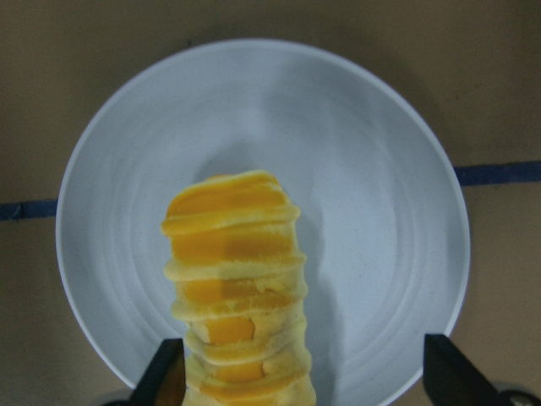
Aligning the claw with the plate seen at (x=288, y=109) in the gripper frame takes 0.4 cm to the left and 9.9 cm up.
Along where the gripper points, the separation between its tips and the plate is 4.2 cm.
